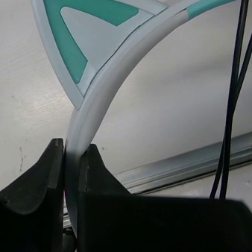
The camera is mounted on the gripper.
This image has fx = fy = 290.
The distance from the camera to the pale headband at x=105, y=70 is 113 millimetres.
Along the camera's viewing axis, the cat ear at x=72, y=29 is 108 millimetres out.
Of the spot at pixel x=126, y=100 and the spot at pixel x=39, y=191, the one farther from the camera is the spot at pixel x=126, y=100.
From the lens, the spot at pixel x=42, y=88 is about 457 millimetres away.
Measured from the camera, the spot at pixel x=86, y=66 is 113 millimetres away.
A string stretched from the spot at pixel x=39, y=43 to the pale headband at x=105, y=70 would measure 376 millimetres.
